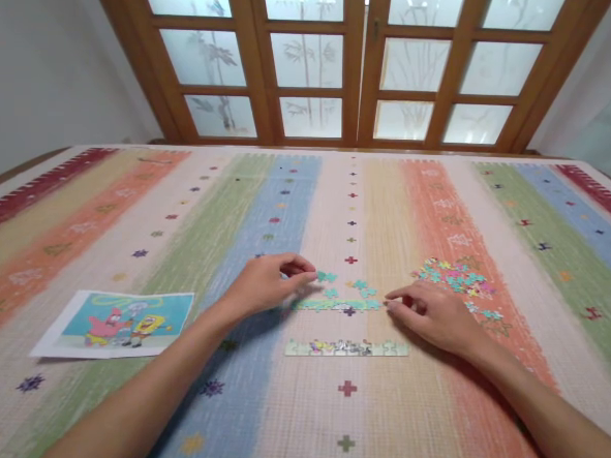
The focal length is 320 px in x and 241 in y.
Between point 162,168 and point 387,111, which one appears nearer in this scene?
point 162,168

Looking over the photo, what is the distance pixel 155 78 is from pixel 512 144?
2.405m

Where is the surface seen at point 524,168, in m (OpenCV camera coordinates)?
(0.581, -0.213, 0.780)

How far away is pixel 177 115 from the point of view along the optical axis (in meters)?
2.267

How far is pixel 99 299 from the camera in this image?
478 mm

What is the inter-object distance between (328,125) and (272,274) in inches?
84.24

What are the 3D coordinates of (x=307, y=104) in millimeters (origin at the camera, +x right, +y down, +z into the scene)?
(22, -1085, 2115)

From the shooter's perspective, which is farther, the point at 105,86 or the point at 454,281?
the point at 105,86

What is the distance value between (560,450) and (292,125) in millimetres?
2350

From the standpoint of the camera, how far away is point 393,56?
1.808 m

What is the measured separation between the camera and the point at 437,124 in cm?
208.5

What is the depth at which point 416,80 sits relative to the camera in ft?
6.338

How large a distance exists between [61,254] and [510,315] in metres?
0.712

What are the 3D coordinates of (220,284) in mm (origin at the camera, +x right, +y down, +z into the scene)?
(-123, 109, 501)

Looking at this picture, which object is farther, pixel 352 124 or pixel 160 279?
pixel 352 124

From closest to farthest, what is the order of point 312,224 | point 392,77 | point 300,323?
point 300,323, point 312,224, point 392,77

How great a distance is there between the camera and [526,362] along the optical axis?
363mm

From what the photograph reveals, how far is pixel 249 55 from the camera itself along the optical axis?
1.890m

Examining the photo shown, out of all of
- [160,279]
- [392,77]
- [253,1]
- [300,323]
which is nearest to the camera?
[300,323]

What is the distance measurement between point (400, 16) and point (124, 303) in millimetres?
2111

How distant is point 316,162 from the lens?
84.4 cm

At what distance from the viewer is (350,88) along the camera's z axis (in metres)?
1.992

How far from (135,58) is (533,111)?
2.457m
